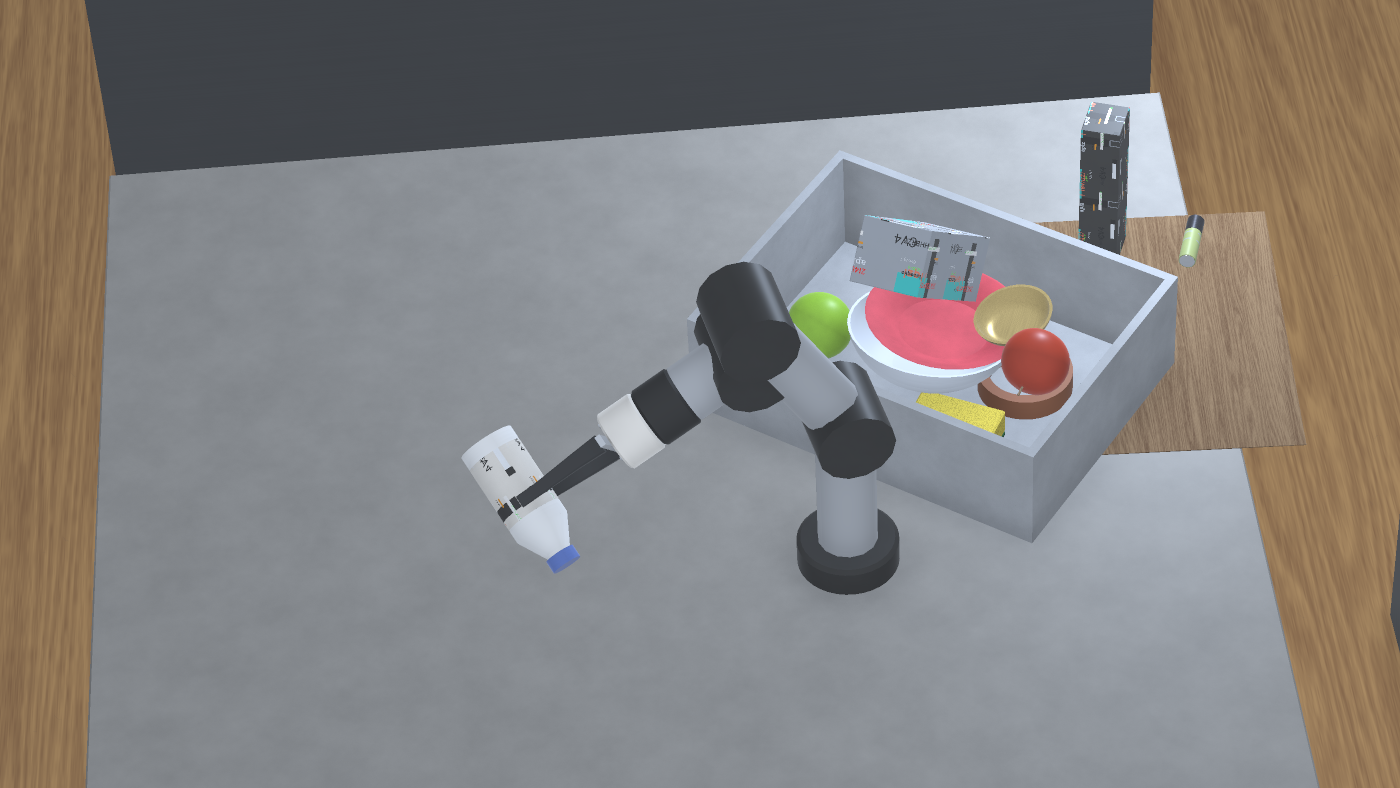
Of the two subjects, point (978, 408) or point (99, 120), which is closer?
point (978, 408)

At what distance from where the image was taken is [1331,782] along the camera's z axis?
5.293 meters

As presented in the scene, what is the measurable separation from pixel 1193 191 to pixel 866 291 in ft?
5.043

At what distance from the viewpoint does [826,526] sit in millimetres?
4296

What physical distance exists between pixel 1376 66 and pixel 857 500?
2224 millimetres

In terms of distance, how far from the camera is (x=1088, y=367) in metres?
4.538

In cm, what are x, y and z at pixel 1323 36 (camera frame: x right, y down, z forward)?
(89.4, -51.3, 630.7)

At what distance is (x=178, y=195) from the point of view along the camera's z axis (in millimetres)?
4801

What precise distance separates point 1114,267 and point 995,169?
0.326 metres

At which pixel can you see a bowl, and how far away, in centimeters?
(1012, 312), 448.7 centimeters

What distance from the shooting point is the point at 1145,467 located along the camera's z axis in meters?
4.435

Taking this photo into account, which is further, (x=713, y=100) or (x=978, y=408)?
(x=713, y=100)

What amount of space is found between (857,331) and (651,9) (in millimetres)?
572

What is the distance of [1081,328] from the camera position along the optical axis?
15.002 feet

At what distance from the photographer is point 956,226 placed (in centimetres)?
458.1

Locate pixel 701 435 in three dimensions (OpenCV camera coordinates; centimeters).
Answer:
(0.2, 4.2, 449.6)

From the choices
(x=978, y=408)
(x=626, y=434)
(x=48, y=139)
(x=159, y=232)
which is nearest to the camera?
(x=626, y=434)

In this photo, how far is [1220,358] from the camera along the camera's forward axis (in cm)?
454.4
